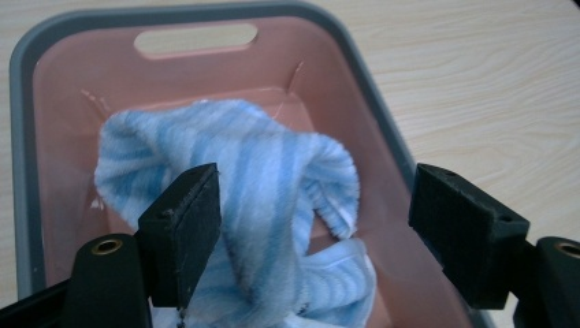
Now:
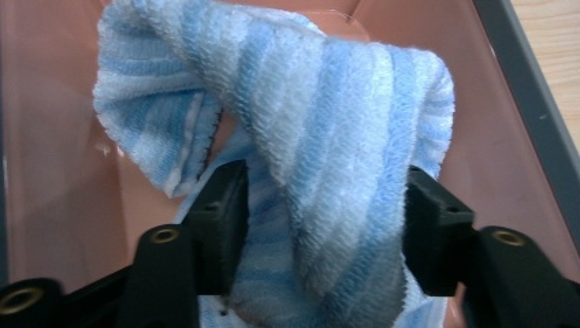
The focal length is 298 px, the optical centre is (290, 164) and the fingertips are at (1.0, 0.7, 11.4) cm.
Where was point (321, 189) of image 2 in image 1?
[239, 228]
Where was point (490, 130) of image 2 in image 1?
[382, 173]
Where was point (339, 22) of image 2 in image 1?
[279, 95]
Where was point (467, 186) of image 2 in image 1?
[382, 211]
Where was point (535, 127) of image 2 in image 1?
[403, 170]
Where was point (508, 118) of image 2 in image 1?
[388, 164]
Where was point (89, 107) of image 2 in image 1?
[90, 181]
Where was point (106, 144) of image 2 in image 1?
[102, 208]
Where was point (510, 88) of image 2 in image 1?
[386, 144]
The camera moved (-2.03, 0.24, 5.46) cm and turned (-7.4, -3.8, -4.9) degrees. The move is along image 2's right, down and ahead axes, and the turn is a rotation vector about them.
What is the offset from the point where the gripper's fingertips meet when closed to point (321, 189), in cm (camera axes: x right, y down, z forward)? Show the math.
In image 1: (239, 228)
Lens distortion: small
With the camera's turn undone = (239, 228) rotated by (7.4, 3.8, 4.9) degrees = (256, 185)
Parallax in x = 256 - 321 = -65 px
Pixels from centre = 256 - 290 = -34 px
Depth = (focal length × move right - pixels from centre × move ahead) / parallax = (298 × (-2.03) - (-34) × 5.46) / (-65) = (-604.94 - (-185.64)) / (-65) = -419.3 / (-65) = 6.5 cm
Right of the camera = (x - centre x) × depth / focal length = (321 - 290) × 6.5 / 298 = 0.7 cm
Down from the camera = (y - centre y) × depth / focal length = (189 - 164) × 6.5 / 298 = 0.5 cm
From the fingertips = (right, down, depth) - fingertips = (0.7, 0.5, 6.5) - (1.0, 0.7, 11.4) = (-0.3, -0.2, -4.9) cm
Between the fingers? maybe
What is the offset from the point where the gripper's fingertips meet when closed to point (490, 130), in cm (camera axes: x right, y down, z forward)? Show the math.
In image 1: (382, 173)
Lens distortion: small
With the camera's turn undone = (382, 173) rotated by (7.4, 3.8, 4.9) degrees = (405, 143)
Parallax in x = 405 - 490 = -85 px
Pixels from centre = 405 - 290 = 115 px
Depth = (focal length × move right - pixels from centre × move ahead) / parallax = (298 × (-2.03) - 115 × 5.46) / (-85) = (-604.94 - 627.9) / (-85) = -1232.84 / (-85) = 14.5 cm
Right of the camera = (x - centre x) × depth / focal length = (490 - 290) × 14.5 / 298 = 9.7 cm
Down from the camera = (y - centre y) × depth / focal length = (130 - 164) × 14.5 / 298 = -1.7 cm
From the fingertips = (right, down, depth) - fingertips = (9.7, -1.7, 14.5) - (1.0, 0.7, 11.4) = (8.7, -2.4, 3.1) cm
Between the fingers? no
